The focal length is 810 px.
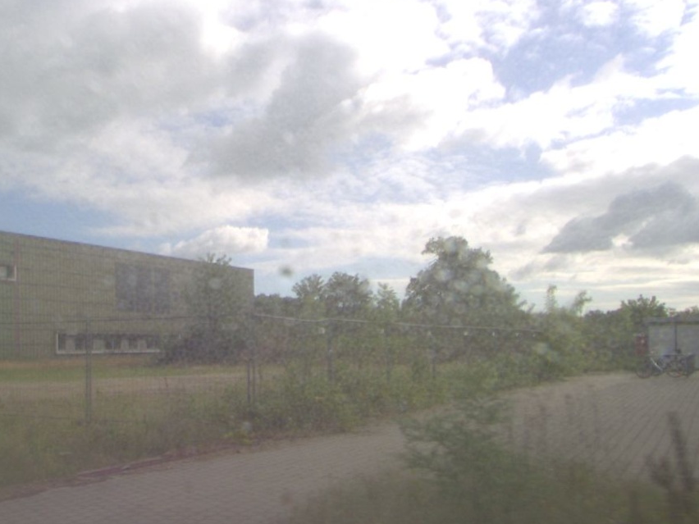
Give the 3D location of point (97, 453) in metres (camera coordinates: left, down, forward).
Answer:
(3.13, 2.28, 9.55)

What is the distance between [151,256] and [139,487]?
71354 mm

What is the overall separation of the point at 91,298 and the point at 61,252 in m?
5.27

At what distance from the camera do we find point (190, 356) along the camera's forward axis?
5828 cm

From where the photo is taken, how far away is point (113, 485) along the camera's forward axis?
8100mm

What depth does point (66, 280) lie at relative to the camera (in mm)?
65771

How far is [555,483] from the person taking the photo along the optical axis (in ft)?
18.0

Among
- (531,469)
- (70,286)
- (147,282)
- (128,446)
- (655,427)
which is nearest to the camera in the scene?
(531,469)

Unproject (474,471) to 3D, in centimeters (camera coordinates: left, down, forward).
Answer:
(-69, 113, 460)

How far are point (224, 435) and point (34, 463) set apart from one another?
12.5ft

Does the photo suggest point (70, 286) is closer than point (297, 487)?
No

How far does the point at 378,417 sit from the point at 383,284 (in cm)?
261

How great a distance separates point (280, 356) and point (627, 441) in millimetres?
47154

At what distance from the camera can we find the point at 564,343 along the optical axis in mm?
32817

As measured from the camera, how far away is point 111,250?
236 ft

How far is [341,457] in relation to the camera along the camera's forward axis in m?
10.5

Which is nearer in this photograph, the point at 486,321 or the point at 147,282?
the point at 486,321

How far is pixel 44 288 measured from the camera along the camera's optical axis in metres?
63.5

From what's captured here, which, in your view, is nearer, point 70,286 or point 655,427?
point 655,427

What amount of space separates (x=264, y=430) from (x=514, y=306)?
70.4 metres

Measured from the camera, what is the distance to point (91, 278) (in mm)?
68847

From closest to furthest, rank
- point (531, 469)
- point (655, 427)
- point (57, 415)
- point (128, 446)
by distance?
1. point (531, 469)
2. point (128, 446)
3. point (655, 427)
4. point (57, 415)

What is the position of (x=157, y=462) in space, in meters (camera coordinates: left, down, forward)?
(2.44, 2.46, 9.89)
